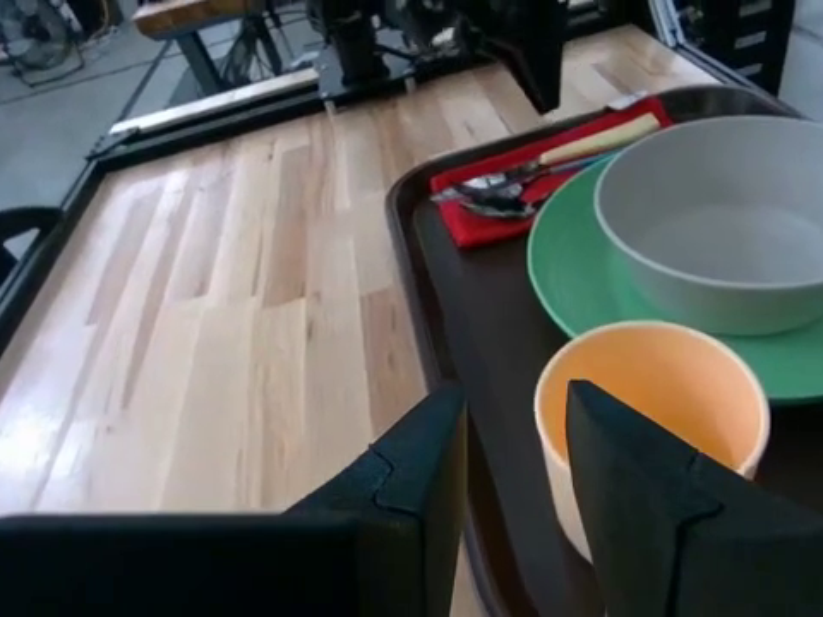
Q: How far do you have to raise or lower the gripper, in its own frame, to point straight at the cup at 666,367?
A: down by 5.3 cm
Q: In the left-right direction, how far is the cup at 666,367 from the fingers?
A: right by 7.6 cm
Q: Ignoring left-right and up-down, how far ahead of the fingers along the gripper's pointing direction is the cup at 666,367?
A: 13.0 cm
